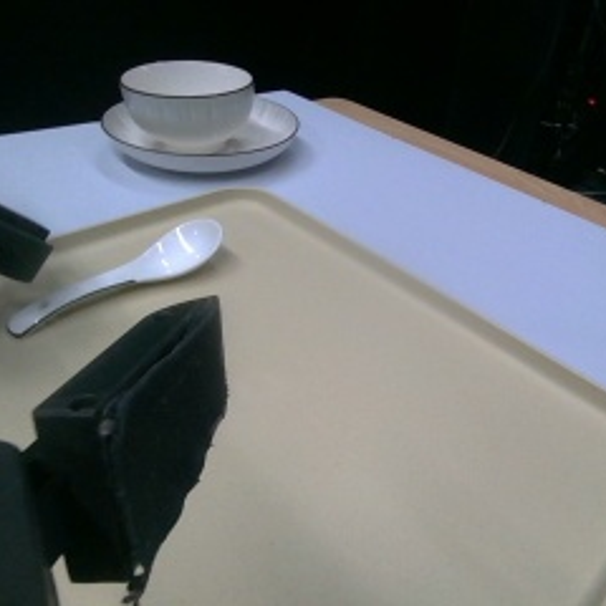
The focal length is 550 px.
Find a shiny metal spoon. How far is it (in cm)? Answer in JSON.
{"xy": [185, 246], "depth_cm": 36.6}
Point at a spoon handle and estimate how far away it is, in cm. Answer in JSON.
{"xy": [41, 309], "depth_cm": 31.6}
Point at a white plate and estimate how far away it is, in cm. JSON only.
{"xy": [253, 147], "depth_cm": 52.3}
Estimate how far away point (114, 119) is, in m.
0.508
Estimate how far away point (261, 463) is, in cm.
25.3
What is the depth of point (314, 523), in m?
0.232
